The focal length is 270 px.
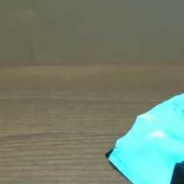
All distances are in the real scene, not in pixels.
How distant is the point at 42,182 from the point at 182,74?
38.1 cm

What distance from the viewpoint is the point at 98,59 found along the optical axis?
0.626 m

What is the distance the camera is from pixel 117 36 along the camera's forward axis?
0.600 m

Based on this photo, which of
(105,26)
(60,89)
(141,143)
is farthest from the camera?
(105,26)

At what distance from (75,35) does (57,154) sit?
0.308 meters

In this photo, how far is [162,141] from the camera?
0.376 meters

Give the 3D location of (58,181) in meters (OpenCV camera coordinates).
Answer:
(-0.041, 0.108, 0.327)

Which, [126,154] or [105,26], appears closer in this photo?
[126,154]

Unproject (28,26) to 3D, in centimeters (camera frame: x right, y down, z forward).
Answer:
(-14.0, -14.4, 57.5)

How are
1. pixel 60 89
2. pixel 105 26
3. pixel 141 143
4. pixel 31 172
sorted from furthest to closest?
1. pixel 105 26
2. pixel 60 89
3. pixel 141 143
4. pixel 31 172

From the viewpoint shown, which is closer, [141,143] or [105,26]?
[141,143]

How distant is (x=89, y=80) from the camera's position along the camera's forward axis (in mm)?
560

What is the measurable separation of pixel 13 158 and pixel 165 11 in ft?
1.397

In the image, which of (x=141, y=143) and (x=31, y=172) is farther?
(x=141, y=143)

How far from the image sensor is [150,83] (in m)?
0.552

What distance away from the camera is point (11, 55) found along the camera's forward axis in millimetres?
609

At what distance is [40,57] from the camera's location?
616mm

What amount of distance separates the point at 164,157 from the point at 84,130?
0.119 metres

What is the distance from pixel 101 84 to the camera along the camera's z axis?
0.546 m

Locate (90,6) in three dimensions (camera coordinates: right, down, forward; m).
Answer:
(-0.004, -0.178, 0.563)

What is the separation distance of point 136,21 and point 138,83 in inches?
5.40

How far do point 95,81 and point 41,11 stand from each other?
0.616 feet

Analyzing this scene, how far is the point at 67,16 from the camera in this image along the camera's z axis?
56.8cm
